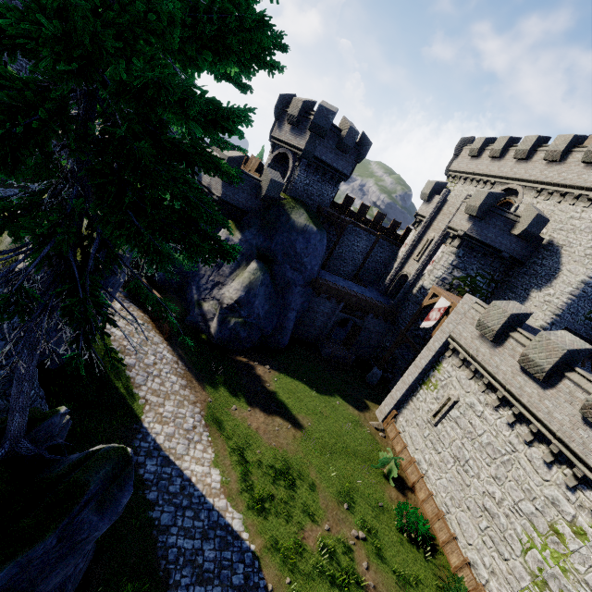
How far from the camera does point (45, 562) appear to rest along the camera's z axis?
491 centimetres

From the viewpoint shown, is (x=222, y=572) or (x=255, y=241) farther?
(x=255, y=241)

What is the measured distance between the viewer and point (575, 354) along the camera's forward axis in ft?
41.2

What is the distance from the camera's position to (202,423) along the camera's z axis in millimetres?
14875

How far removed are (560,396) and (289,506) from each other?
41.5 ft

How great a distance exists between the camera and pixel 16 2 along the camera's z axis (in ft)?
73.7

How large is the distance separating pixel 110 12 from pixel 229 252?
108 inches

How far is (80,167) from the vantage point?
4512 mm

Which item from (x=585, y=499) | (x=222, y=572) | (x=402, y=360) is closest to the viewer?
(x=222, y=572)

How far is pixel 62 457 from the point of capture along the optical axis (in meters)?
6.23

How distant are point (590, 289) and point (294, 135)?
2296cm

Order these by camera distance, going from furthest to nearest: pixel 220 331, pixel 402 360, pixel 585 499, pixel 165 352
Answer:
1. pixel 402 360
2. pixel 220 331
3. pixel 165 352
4. pixel 585 499

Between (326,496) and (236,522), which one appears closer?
(236,522)

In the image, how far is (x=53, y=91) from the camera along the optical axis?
11.6 feet

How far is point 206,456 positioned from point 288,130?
77.3 ft

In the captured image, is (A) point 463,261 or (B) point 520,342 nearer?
(B) point 520,342

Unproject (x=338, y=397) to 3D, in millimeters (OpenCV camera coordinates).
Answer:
(3110, 7485, 21875)

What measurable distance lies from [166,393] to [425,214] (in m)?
26.3

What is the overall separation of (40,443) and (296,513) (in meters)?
11.0

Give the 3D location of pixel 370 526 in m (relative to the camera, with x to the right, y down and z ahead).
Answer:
(3.62, 11.21, 14.38)

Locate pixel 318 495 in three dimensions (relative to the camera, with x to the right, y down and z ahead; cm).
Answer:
(112, 981, 1457)

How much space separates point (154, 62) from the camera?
3910 millimetres

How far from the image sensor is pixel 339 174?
83.8 ft
